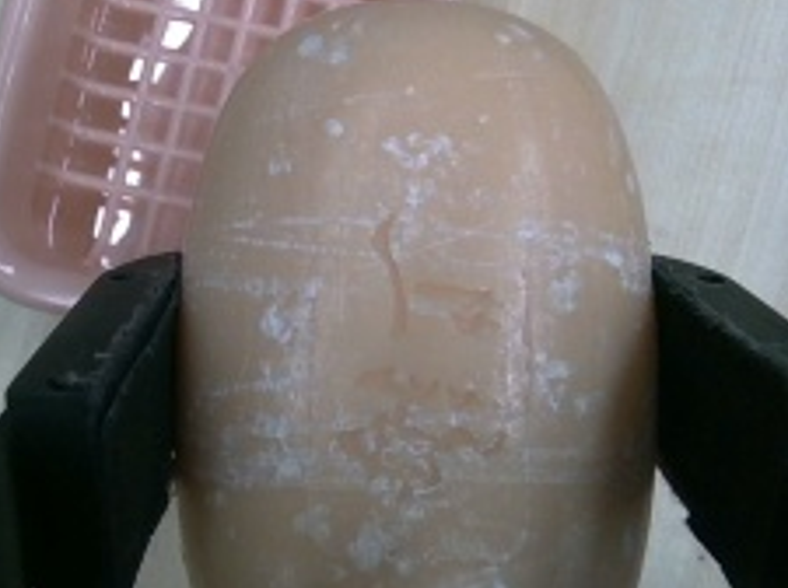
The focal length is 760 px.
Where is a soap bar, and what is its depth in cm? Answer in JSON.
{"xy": [415, 460], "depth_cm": 7.2}
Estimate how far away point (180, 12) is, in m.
0.164
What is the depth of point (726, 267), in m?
0.170
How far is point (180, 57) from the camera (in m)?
0.164
